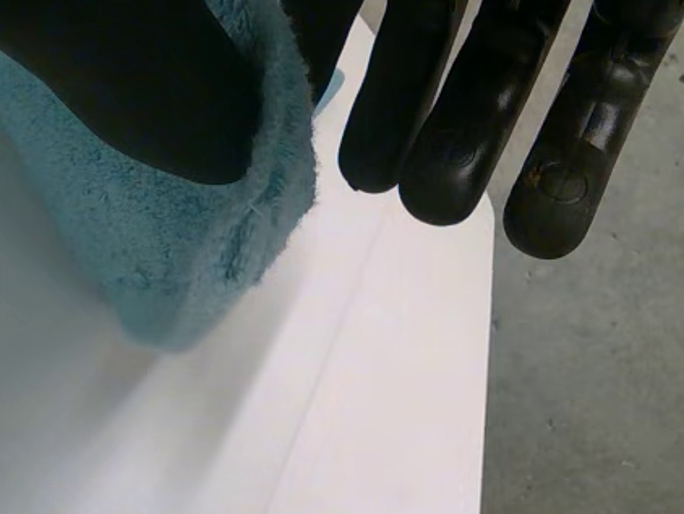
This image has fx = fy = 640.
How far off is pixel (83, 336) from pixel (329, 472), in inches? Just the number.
4.5
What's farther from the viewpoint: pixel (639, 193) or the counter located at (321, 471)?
pixel (639, 193)
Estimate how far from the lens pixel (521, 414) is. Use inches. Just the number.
32.3
